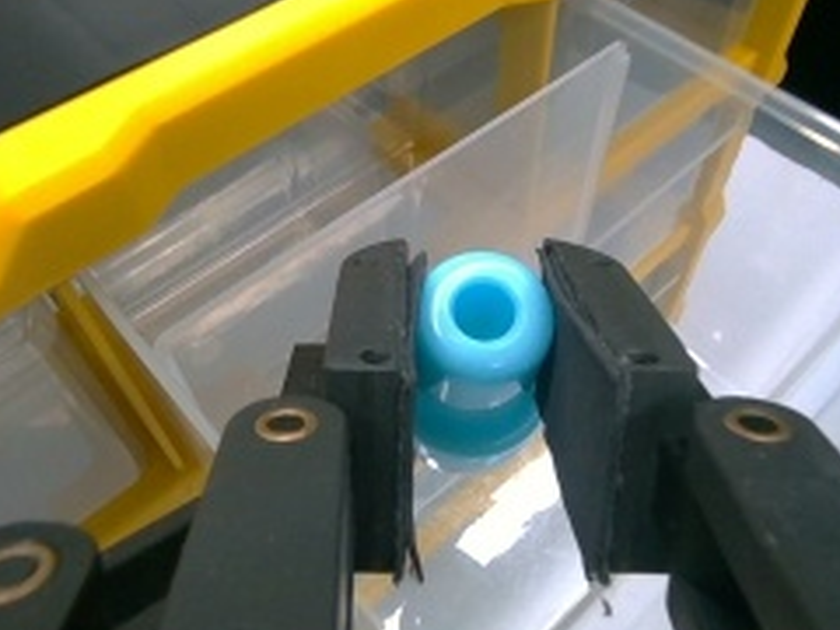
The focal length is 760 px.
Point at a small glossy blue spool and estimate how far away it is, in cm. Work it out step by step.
Position in the image: (484, 323)
Edge pixels: (484, 253), (484, 463)
Apparent span = 463 - 253 = 210 px
Real span: about 2.7 cm
Depth = focal length * real span / apparent span = 760 * 2.7 / 210 = 9.8 cm
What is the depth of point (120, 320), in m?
0.113
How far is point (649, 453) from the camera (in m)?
0.077
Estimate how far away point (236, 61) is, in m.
0.122
